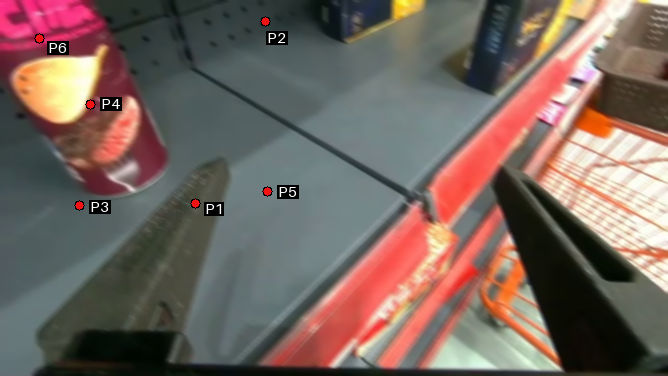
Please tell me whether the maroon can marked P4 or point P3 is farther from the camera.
It would be point P3.
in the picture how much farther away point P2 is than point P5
The gap is 6.8 inches.
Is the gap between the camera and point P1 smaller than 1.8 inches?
No
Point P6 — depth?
The depth is 6.9 inches.
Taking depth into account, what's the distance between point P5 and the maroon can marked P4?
Just about 4.7 inches.
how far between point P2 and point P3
approx 11.8 inches
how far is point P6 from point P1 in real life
6.2 inches
